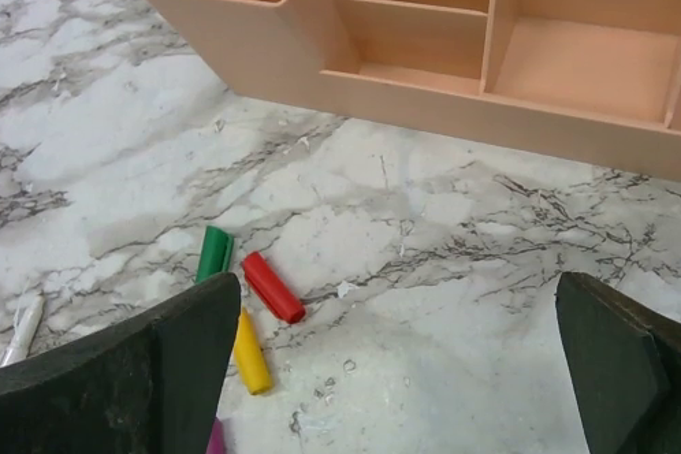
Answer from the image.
<question>Seen from the camera, would moving leftward make the gripper's sideways miss of the green cap at (x=215, y=259) worse?</question>
<answer>no</answer>
<question>Because of the peach desk organiser at (x=668, y=47), which side of the frame is the safe lane, right or left?</question>
<answer>left</answer>
